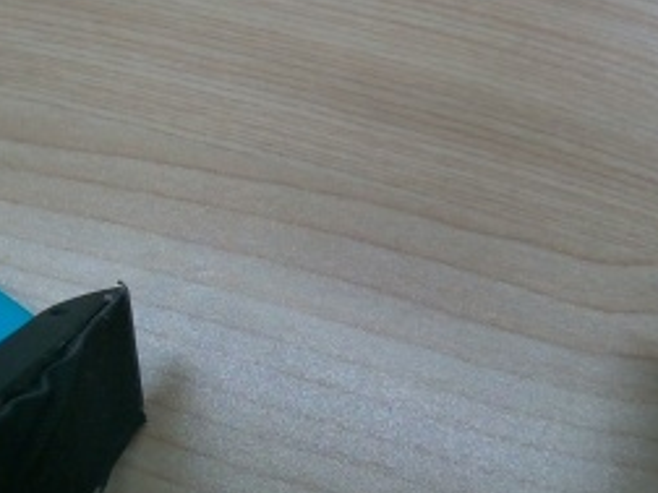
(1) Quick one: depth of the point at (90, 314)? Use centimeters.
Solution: 7.5 centimeters
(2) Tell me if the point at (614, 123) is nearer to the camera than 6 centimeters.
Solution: no
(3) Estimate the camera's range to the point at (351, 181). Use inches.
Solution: 4.7 inches
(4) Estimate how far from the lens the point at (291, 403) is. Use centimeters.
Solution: 9.7 centimeters
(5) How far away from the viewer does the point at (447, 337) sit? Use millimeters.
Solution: 102 millimeters
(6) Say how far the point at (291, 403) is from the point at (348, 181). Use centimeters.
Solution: 4.7 centimeters
